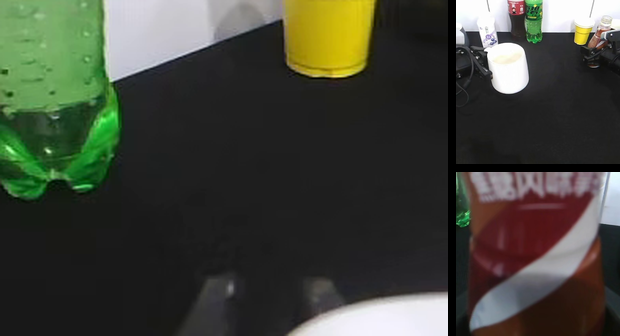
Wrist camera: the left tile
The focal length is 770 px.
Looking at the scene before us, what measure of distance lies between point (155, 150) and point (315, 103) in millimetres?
96

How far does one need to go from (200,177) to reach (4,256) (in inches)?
3.59

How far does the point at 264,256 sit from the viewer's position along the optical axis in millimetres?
297

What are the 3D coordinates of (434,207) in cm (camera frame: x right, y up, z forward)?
(8.8, -1.6, 32.2)

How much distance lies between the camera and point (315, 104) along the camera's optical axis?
16.09 inches

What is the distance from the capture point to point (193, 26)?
0.469 meters

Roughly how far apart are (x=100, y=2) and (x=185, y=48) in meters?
0.157

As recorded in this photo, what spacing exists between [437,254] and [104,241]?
12.8cm

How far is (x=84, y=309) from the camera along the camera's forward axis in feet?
0.898

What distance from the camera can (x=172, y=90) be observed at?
0.425 m

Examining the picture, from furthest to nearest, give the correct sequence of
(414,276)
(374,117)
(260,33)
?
(260,33), (374,117), (414,276)

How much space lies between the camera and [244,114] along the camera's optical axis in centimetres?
40.0

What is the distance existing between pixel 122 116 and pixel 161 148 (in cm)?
4.2

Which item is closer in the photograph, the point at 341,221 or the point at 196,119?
the point at 341,221

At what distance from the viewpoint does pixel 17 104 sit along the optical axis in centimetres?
31.7

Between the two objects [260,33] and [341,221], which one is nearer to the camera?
[341,221]

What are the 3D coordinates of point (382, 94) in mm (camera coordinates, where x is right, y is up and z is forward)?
(86, 40, 419)

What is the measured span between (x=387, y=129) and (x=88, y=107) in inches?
5.84

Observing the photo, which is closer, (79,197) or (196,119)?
(79,197)

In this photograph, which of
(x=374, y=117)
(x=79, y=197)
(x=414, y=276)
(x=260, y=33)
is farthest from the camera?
(x=260, y=33)

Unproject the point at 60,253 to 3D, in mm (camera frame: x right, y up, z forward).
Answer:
(-62, -32, 302)

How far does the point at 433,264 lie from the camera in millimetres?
291

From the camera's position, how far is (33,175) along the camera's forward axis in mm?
330
